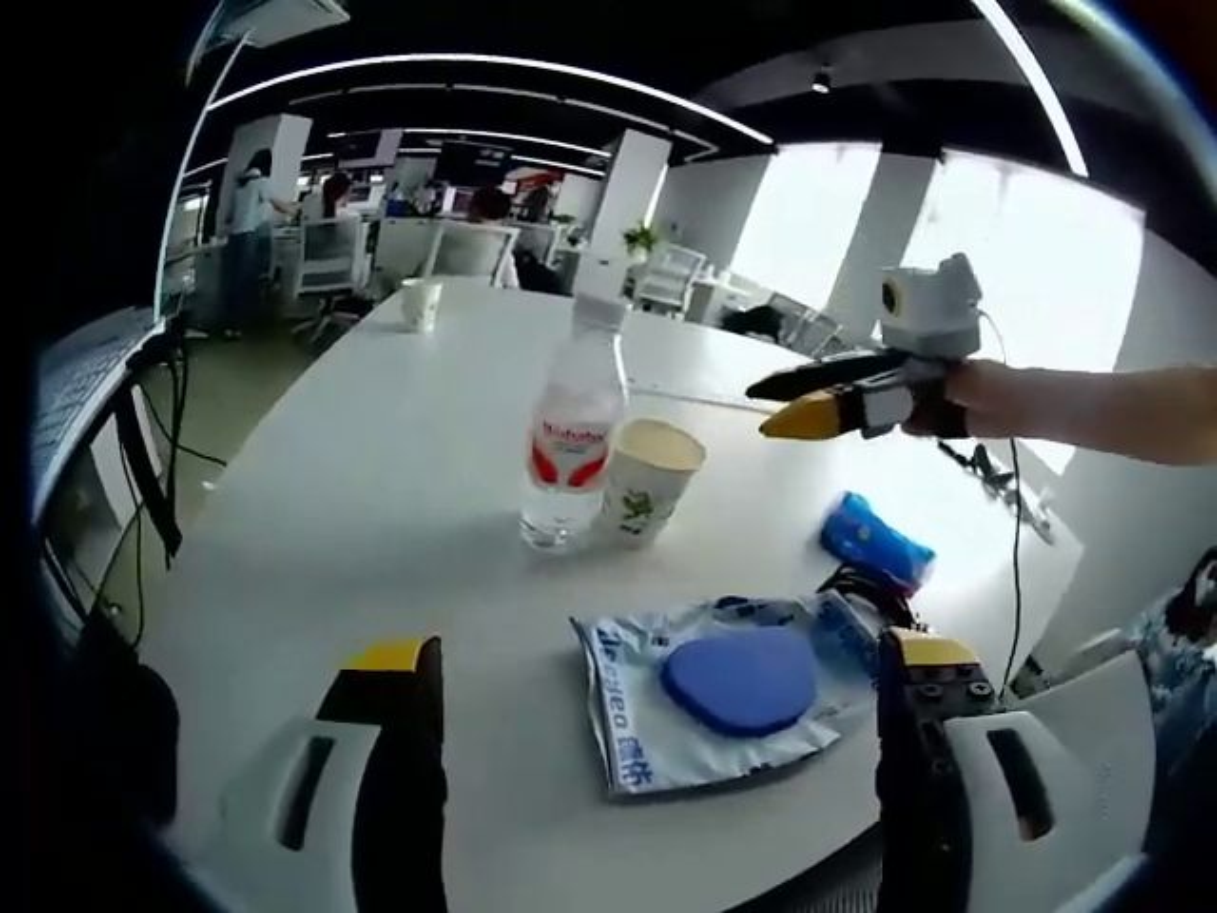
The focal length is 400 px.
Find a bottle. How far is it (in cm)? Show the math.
Position in the image: (580, 407)
Endpoints: (533, 412), (612, 433)
Size in the image = sqrt((612 - 533)^2 + (433 - 412)^2) = 82 px
True size: about 4.7 cm
Distance from the camera = focal length * true size / size in the image = 400 * 4.7 / 82 = 22.9 cm
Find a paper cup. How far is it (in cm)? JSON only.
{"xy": [643, 465], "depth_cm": 26.6}
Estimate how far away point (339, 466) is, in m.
0.275
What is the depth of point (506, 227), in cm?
161.2
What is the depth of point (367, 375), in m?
0.410
